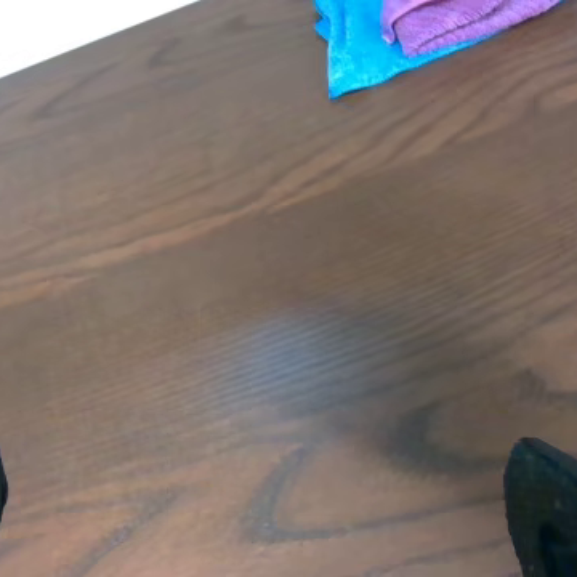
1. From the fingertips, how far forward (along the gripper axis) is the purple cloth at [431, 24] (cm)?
41.2
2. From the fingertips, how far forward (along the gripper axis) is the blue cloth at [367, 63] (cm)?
41.8
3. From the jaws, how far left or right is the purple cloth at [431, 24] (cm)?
right: 15.1
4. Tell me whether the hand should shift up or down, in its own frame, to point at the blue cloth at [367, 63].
up
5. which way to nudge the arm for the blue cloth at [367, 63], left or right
right
